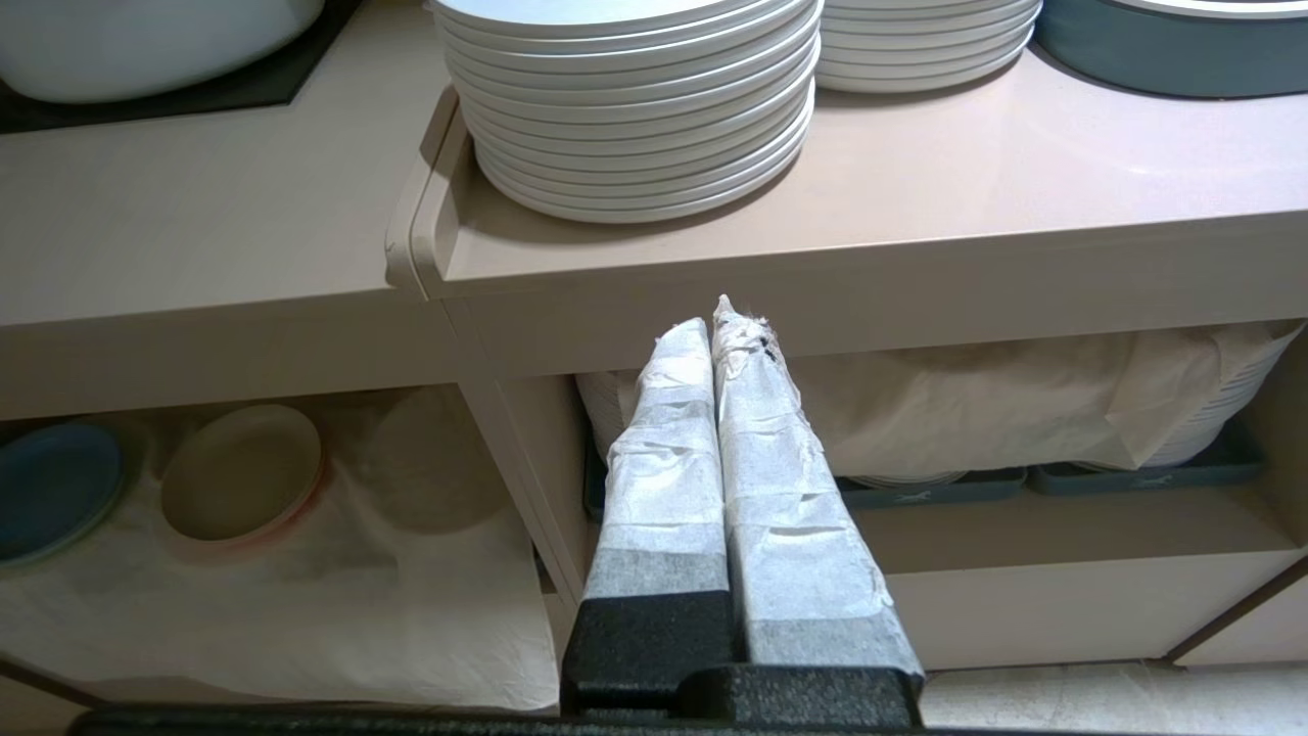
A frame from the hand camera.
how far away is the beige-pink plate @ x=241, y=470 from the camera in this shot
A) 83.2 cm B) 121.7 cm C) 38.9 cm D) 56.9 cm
A) 83.2 cm
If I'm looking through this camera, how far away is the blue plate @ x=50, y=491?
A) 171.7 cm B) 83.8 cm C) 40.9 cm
B) 83.8 cm
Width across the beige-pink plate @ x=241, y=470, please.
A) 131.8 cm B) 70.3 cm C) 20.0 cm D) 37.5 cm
C) 20.0 cm
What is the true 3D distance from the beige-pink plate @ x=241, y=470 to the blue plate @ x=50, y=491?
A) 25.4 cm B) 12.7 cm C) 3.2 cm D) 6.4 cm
A) 25.4 cm
